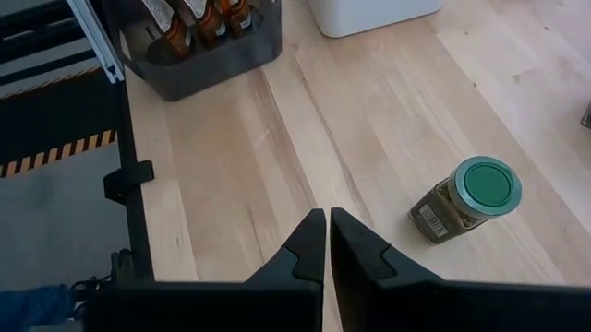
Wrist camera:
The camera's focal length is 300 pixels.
| true width of the green-lidded jar | 0.04 m. |
